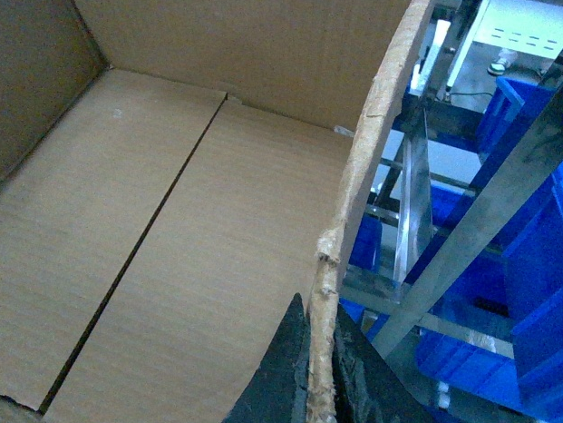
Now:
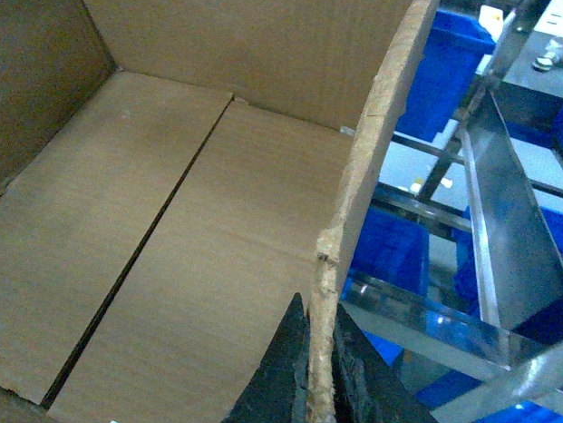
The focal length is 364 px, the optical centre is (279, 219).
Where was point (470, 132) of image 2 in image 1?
[412, 141]
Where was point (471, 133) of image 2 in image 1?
[413, 143]
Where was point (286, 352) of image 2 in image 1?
on the gripper
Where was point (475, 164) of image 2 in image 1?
[411, 168]
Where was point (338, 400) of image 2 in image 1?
on the gripper
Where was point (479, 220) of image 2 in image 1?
[406, 211]
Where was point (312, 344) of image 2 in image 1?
on the gripper
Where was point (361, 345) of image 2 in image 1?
on the gripper
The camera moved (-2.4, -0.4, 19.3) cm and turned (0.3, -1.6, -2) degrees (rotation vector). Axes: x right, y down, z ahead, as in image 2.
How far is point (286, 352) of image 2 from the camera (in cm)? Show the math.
In image 1: it moves with the camera, so can't triangulate
Estimated depth ≈ 7.2 cm
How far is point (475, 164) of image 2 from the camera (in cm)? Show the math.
In image 1: (411, 168)
Lens distortion: small
Corrected for the turn = (411, 168) rotated by (-0.3, 1.6, 2) degrees = (424, 174)
Shift in x = 424 − 475 = -51 px
Pixels from centre = 424 − 279 = 145 px
Depth = (focal length × move right − pixels from centre × move ahead) ÷ shift = (364 × (-2.4) − 145 × 19.3) ÷ (-51) = (-873.6 − 2798.5) ÷ (-51) = -3672.1 ÷ (-51) = 72.0 cm
